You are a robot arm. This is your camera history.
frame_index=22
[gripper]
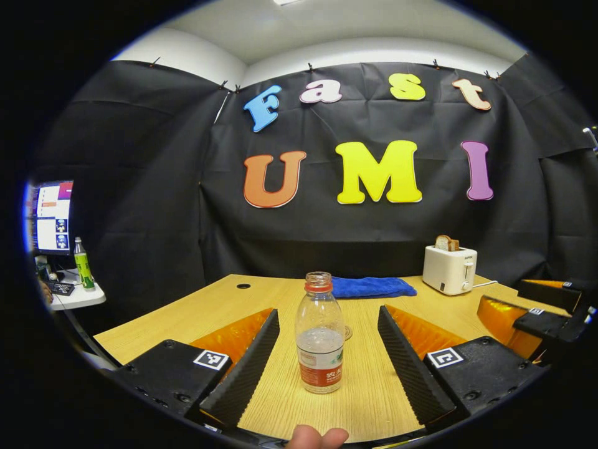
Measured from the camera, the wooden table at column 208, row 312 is 17.6 inches away.
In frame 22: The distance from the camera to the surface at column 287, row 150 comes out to 32.9 inches.
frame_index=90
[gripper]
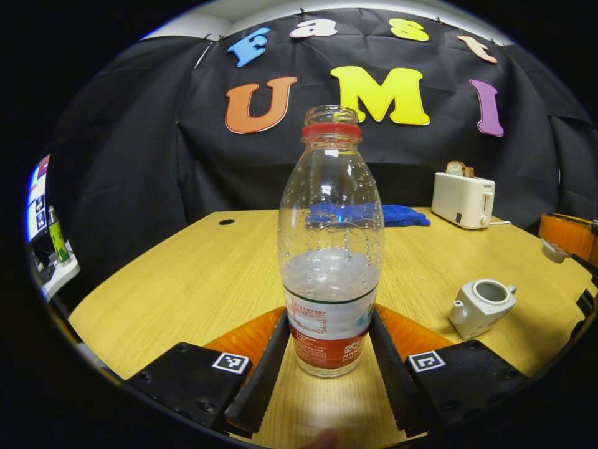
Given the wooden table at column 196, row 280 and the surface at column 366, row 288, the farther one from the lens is the wooden table at column 196, row 280.
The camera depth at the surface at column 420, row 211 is 22.9 inches.
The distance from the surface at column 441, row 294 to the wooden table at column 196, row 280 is 15.2 inches.
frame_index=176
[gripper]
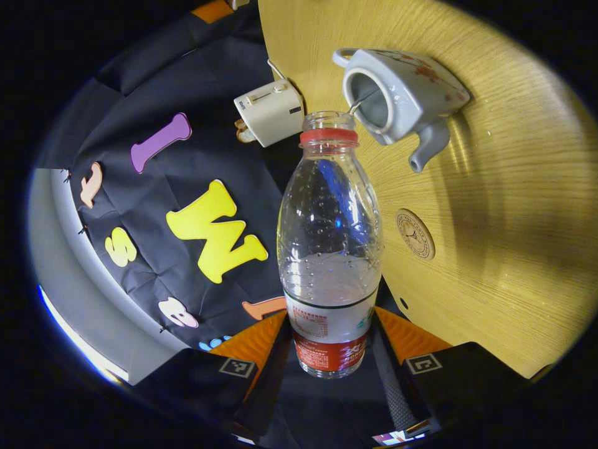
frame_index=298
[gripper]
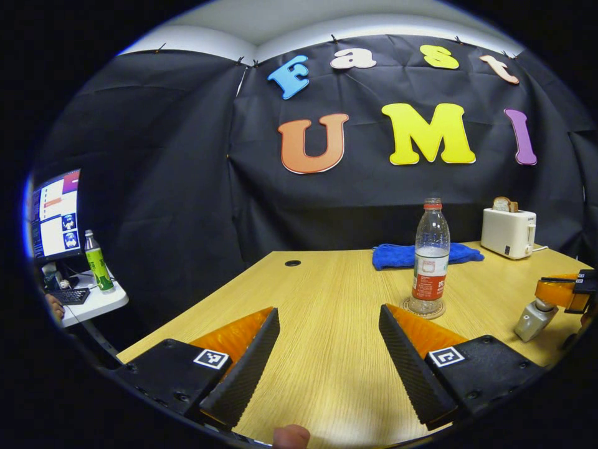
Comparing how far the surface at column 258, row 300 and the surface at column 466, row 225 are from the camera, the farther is the surface at column 466, row 225.
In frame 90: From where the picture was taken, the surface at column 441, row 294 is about 8.2 inches away.
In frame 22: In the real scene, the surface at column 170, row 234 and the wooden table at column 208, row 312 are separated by 20.7 inches, point to point.
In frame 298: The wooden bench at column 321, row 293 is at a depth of 15.7 inches.
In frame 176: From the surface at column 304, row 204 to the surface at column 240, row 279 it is 28.1 inches.
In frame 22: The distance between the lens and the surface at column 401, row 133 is 27.4 inches.
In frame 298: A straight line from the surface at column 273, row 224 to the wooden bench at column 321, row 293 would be 19.4 inches long.
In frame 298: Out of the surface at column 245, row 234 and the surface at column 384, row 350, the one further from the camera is the surface at column 245, row 234.
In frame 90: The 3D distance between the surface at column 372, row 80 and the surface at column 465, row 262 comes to 27.6 inches.
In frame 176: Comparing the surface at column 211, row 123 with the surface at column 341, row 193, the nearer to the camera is the surface at column 341, row 193.
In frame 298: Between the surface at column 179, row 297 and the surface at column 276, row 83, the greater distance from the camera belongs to the surface at column 276, row 83.
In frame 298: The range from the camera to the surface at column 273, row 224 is 32.9 inches.
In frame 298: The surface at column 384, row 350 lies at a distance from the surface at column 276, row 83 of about 45.6 inches.
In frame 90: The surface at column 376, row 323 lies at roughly 4.0 inches from the camera.
